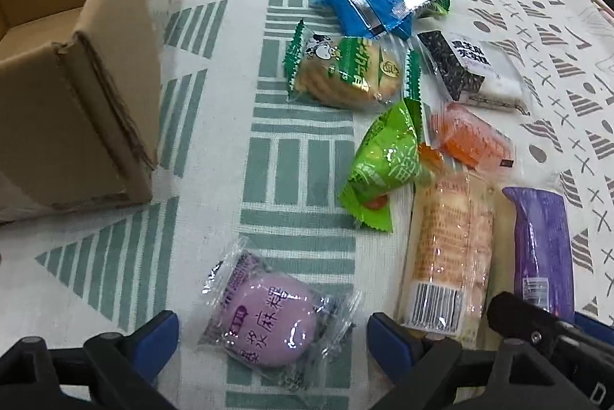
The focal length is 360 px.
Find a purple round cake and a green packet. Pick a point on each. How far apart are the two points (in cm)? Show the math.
Purple round cake: at (268, 321), depth ≈ 13.1 cm
Green packet: at (384, 165), depth ≈ 14.2 cm
Gap in the image plane ≈ 7.6 cm
Depth gap = 14.2 - 13.1 = 1.1 cm
Distance = √(gap in the image plane² + depth gap²) = √(7.6² + 1.1²) = 7.7 cm
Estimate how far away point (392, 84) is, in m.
0.174
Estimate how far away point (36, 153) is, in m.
0.101
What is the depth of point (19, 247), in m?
0.149
